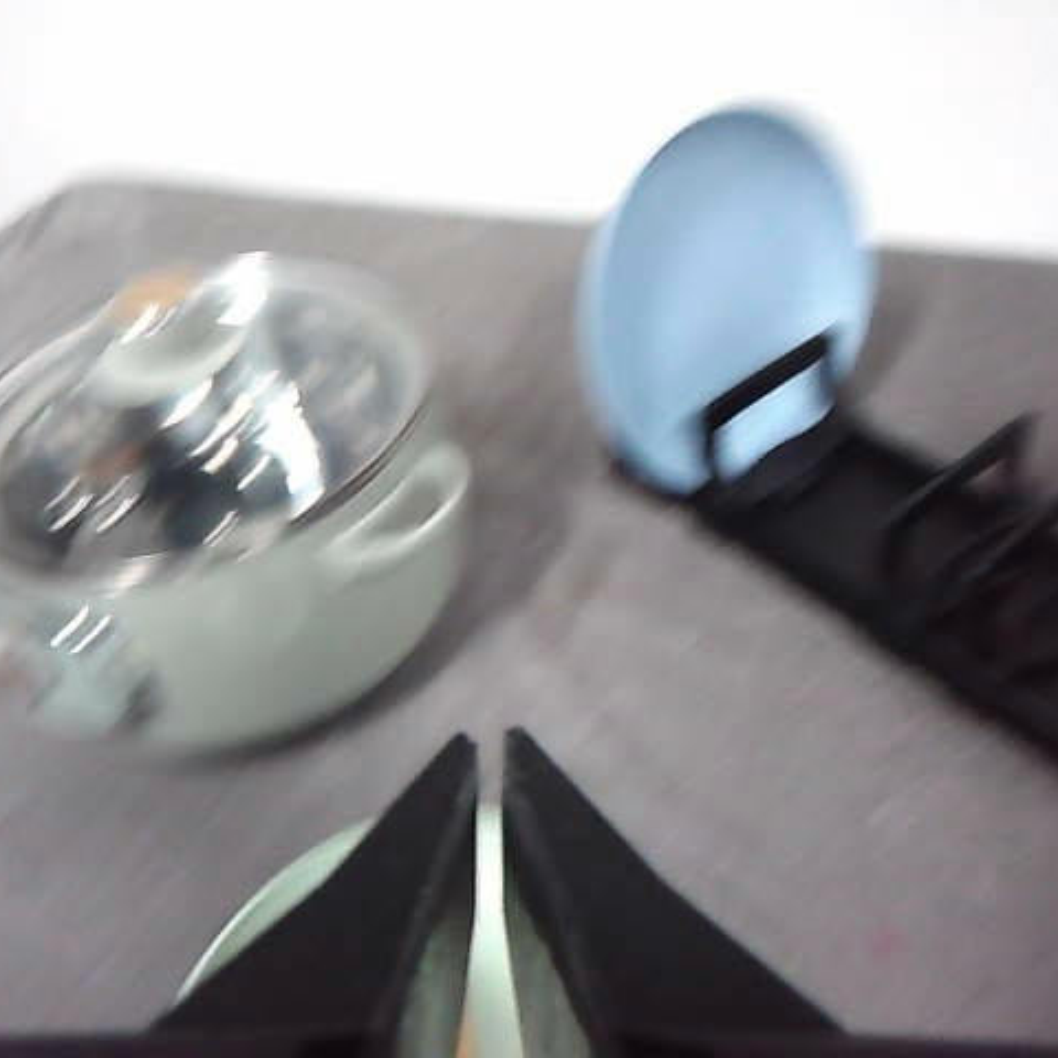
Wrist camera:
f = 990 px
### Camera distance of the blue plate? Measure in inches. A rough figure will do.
22

